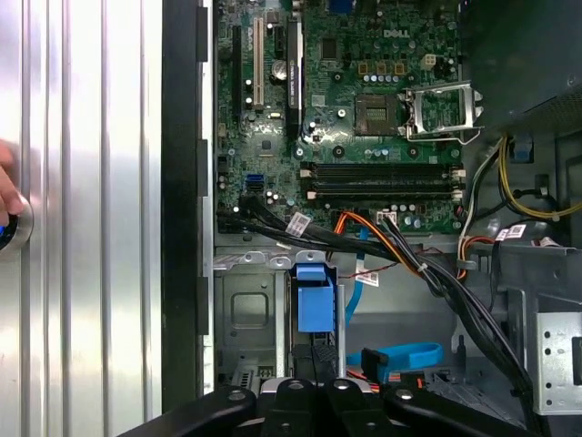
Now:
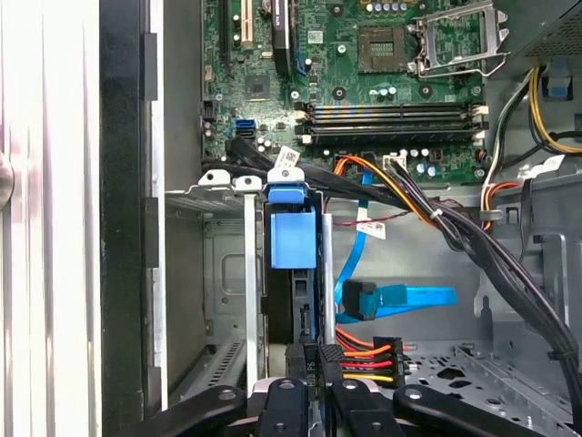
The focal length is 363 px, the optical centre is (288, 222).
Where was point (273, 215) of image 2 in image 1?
[300, 289]
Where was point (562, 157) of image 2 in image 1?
[524, 226]
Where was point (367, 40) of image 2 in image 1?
[364, 106]
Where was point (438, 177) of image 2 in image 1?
[423, 227]
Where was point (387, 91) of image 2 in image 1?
[381, 152]
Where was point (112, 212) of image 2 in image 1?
[171, 291]
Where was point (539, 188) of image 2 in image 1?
[506, 251]
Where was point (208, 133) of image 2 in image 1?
[222, 186]
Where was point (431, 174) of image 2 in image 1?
[417, 226]
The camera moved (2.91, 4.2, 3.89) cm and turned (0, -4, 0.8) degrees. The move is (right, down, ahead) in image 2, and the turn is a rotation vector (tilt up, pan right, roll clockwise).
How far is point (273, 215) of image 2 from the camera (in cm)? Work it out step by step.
Match in image 1: (300, 289)
Lens distortion: small
Without the rotation = (300, 289) rotated by (0, 4, -0.8) degrees = (326, 289)
Disparity in y = 289 - 215 = 74 px
Pixels from centre = 289 - 222 = 67 px
Depth = (focal length * move down - pixels from centre * move ahead) / disparity = (363 * 4.2 - 67 * 3.89) / 74 = (1524.6 - 260.63) / 74 = 1263.97 / 74 = 17.1 cm
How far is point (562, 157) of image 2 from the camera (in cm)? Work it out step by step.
Match in image 1: (524, 226)
Lens distortion: small
Without the rotation = (524, 226) rotated by (0, 4, -0.8) degrees = (562, 223)
Disparity in y = 223 - 157 = 66 px
Pixels from centre = 223 - 222 = 1 px
Depth = (focal length * move down - pixels from centre * move ahead) / disparity = (363 * 4.2 - 1 * 3.89) / 66 = (1524.6 - 3.89) / 66 = 1520.71 / 66 = 23.0 cm
